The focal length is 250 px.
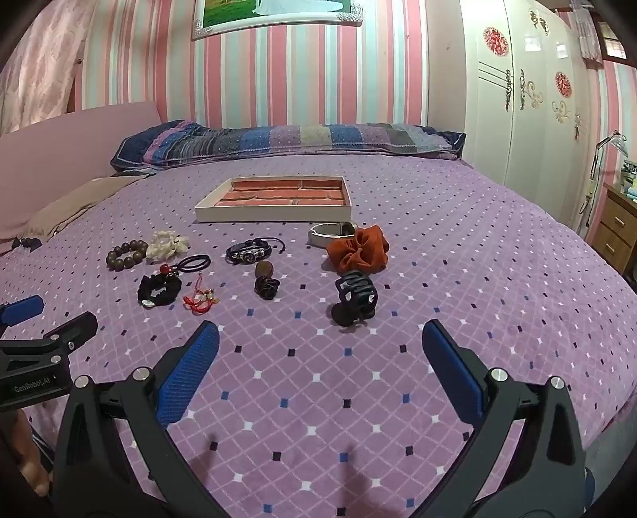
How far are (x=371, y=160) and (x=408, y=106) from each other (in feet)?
3.326

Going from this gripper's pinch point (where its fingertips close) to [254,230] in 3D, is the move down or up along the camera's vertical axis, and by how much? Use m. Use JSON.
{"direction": "up", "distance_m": 0.081}

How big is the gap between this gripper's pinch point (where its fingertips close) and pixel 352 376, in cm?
10.7

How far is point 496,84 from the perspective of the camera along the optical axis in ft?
3.139

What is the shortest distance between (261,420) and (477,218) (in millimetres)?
602

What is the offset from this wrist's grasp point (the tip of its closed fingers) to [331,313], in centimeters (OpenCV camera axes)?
(1.4, 2.9, 13.5)

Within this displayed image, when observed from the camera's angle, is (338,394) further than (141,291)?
No

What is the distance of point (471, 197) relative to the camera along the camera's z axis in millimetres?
647

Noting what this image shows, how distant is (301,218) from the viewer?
487 mm

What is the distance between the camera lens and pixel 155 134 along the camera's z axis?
4.289ft

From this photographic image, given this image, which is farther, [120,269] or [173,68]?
[173,68]

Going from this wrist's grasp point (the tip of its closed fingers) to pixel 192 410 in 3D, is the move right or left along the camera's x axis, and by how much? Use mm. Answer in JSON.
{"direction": "left", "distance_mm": 113}

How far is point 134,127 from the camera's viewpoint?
1.294m

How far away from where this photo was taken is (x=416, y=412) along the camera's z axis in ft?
0.548

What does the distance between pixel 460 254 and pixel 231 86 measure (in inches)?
79.03

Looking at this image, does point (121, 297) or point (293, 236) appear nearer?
point (121, 297)

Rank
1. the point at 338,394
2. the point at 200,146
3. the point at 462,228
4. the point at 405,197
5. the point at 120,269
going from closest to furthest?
the point at 338,394
the point at 120,269
the point at 462,228
the point at 405,197
the point at 200,146

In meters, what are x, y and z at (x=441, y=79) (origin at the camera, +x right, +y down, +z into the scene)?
(0.898, -1.265, 1.288)

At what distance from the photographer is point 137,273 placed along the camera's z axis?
1.071 feet

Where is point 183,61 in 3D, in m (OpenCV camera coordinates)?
(-1.136, -1.624, 1.364)

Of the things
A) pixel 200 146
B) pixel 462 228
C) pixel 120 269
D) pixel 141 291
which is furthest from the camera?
pixel 200 146

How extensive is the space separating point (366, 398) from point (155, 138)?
6.022 feet

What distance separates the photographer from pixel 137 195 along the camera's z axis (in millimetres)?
763

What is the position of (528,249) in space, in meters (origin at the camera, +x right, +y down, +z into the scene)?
(0.446, -0.009, 0.379)

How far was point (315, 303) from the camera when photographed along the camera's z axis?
0.280 metres

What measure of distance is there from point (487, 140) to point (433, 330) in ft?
5.454

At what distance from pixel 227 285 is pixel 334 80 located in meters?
1.859
